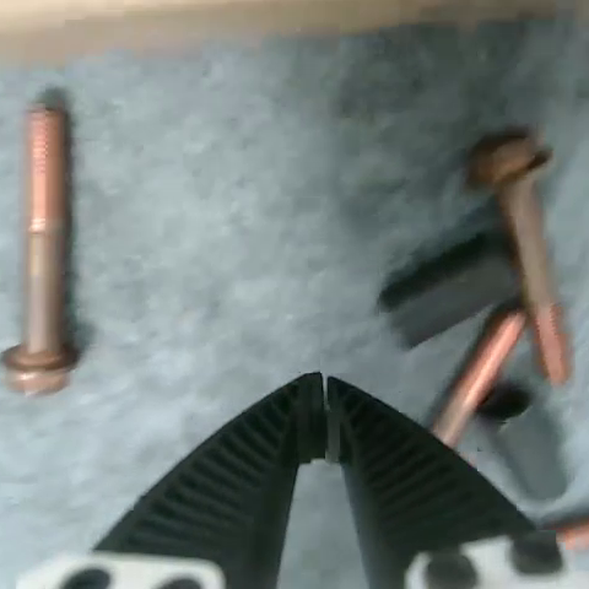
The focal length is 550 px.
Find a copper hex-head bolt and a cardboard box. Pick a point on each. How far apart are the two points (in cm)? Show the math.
Copper hex-head bolt: pixel (38, 365), depth ≈ 14.9 cm
Cardboard box: pixel (33, 30), depth ≈ 13.5 cm
Gap in the image plane ≈ 8.4 cm
Depth gap = 14.9 - 13.5 = 1.4 cm
Straight-line distance = √(gap in the image plane² + depth gap²) = √(8.4² + 1.4²) = 8.5 cm
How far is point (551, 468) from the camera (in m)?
0.169
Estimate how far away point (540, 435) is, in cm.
16.6
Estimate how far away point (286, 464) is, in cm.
10.5
